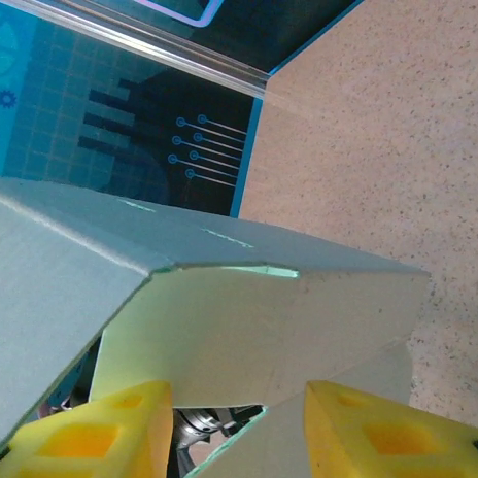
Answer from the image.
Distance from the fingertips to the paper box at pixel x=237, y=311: twenty-one millimetres.
